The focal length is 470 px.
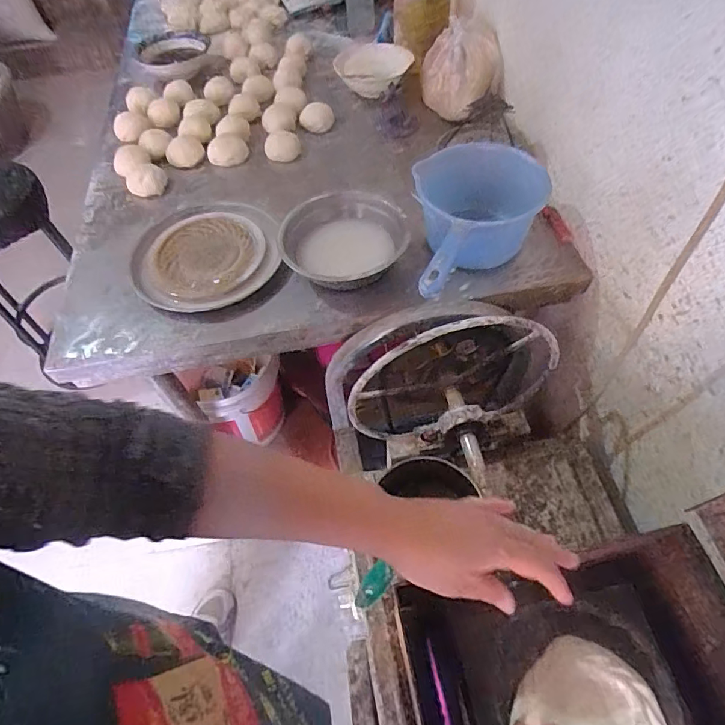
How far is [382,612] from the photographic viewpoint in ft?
1.891

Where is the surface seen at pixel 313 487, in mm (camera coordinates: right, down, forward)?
(-37, 94, 353)

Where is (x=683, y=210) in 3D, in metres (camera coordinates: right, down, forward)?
(0.343, -0.162, 0.503)

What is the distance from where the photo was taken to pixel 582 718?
0.401 metres

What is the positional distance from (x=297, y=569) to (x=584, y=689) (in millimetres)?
905

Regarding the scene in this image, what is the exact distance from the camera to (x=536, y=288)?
69.5 centimetres

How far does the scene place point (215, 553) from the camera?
1232mm

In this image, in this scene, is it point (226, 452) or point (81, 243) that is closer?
point (226, 452)

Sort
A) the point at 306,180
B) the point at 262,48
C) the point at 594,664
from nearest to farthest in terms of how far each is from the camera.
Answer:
the point at 594,664 → the point at 306,180 → the point at 262,48

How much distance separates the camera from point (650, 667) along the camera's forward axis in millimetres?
431

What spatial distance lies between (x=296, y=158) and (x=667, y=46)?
606mm

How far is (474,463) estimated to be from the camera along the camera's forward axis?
23.05 inches

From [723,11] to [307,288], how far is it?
539 mm

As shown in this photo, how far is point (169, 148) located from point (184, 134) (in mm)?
41

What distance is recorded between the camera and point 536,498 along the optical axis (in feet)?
2.038

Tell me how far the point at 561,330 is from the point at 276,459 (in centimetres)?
60.4

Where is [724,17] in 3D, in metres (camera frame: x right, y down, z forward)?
(0.328, -0.313, 0.427)

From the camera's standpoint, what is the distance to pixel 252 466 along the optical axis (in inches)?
13.81

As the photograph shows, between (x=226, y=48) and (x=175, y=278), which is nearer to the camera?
(x=175, y=278)

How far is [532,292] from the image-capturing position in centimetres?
70.0

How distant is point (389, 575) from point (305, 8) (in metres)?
1.319

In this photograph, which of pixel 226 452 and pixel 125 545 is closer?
pixel 226 452

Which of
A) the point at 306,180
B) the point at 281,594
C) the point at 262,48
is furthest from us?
the point at 281,594
